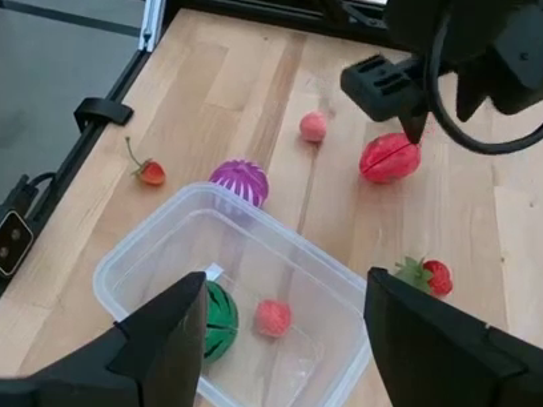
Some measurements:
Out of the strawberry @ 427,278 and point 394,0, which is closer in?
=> point 394,0
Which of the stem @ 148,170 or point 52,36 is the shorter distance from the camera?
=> stem @ 148,170
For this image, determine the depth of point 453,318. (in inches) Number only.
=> 3
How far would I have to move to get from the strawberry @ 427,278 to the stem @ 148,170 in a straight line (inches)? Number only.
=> 10
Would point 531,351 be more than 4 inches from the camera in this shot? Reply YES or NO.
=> NO
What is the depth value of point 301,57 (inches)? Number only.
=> 22
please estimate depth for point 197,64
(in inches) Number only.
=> 21
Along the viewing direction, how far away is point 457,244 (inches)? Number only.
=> 16
